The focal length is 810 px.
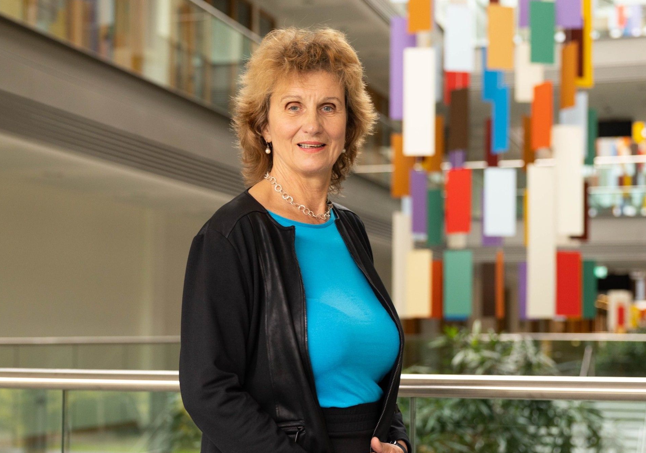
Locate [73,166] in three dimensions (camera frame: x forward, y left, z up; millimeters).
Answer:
(9060, 2781, 668)

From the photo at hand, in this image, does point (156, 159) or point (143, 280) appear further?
point (143, 280)

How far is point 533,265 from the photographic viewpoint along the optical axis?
825 centimetres

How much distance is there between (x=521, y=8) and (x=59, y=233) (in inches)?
277

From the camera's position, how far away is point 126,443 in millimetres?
5718

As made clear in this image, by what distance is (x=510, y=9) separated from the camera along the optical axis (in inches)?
315

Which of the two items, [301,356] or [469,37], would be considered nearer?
[301,356]

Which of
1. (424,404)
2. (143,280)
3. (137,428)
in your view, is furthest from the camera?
(143,280)

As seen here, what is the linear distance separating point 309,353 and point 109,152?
24.5 ft

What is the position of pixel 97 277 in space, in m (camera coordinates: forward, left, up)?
(12.42, 3.45, -0.78)

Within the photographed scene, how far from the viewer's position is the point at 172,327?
14108 mm

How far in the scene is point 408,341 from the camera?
8.42m

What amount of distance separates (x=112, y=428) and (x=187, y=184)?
4.84 m

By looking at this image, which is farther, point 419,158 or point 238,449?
point 419,158

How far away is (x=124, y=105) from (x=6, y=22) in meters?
1.78

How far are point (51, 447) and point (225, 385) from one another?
339 cm

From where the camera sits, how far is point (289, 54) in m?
1.67

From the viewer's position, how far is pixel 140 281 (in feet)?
44.0

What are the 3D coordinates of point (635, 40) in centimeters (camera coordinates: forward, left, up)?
(1452, -557, 331)

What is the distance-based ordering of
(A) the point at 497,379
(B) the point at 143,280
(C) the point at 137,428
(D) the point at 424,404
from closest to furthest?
(A) the point at 497,379
(D) the point at 424,404
(C) the point at 137,428
(B) the point at 143,280

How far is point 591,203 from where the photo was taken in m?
20.1

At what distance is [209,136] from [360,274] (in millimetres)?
9061

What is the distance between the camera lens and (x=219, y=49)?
10.1 meters
